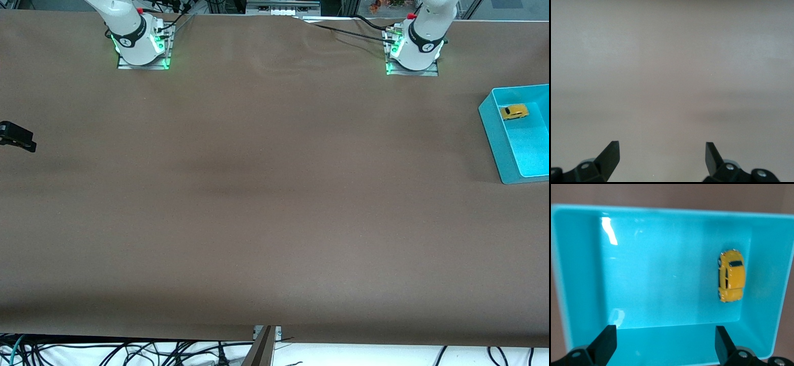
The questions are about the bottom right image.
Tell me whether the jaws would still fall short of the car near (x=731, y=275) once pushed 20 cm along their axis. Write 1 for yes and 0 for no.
0

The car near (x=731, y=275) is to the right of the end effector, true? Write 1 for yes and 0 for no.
1

